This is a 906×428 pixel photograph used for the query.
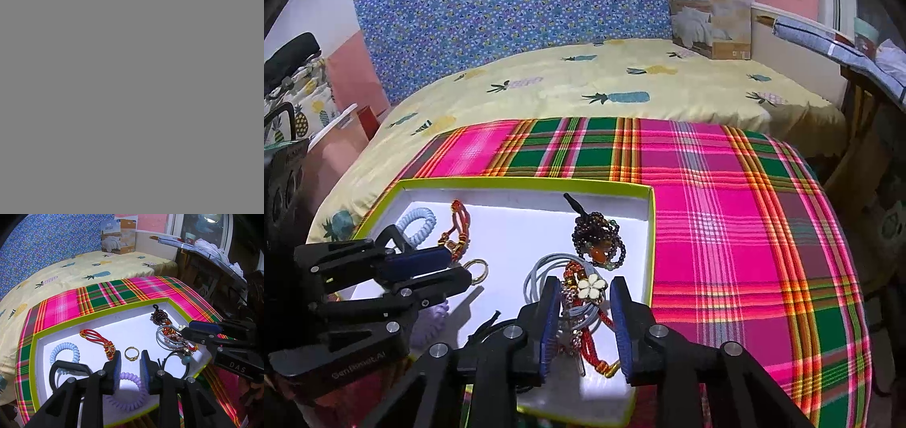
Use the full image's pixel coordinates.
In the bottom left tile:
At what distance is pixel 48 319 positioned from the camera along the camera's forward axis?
0.578 feet

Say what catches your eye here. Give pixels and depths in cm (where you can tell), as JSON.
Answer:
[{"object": "green-rimmed white tray", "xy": [102, 311], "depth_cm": 15.9}, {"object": "gold ring", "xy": [131, 353]}, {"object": "purple coil tie", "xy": [130, 393]}, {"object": "pineapple-print bed", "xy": [69, 268], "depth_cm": 64.7}]

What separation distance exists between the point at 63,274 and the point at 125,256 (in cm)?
70.0

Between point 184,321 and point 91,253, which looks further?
point 91,253

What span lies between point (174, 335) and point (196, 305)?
0.179 m

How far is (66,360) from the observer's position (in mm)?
127

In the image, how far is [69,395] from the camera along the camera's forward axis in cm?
4.7

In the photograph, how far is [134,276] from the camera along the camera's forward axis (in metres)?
0.544

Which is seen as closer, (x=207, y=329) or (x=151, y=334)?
(x=207, y=329)

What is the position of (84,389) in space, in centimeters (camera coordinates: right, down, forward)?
(-3.7, 5.1, 6.4)

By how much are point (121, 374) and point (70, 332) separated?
11.0 centimetres

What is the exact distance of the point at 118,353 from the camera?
115 mm

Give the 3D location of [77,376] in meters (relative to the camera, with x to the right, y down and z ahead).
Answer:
(-0.073, 0.069, 0.115)

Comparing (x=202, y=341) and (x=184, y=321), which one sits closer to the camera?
(x=202, y=341)

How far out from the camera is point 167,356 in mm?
141

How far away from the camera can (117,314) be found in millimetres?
177

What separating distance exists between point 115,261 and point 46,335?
864 millimetres

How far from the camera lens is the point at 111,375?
7.8 centimetres
